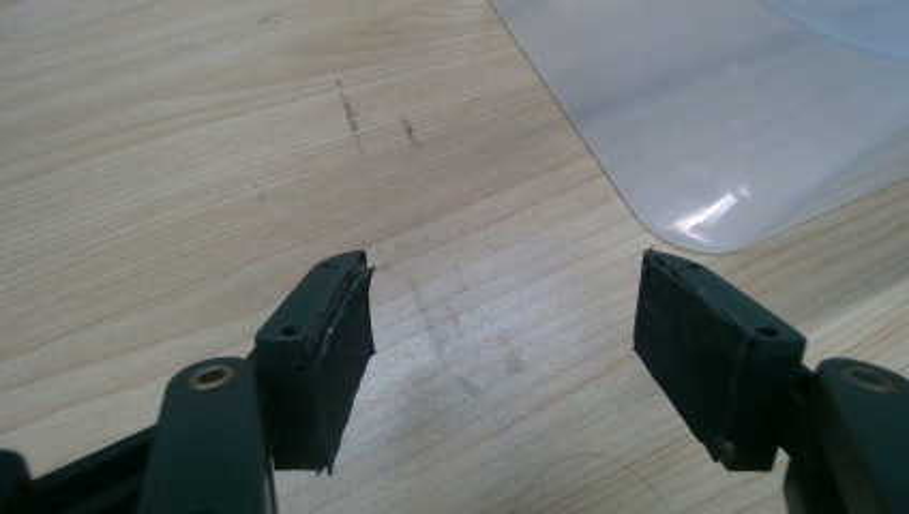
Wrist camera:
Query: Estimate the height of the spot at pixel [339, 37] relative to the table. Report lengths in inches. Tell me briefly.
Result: It's 0.0 inches up.
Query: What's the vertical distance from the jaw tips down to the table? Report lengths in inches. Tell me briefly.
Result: The drop is 1.7 inches.
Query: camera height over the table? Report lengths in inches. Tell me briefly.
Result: It's 5.8 inches up.
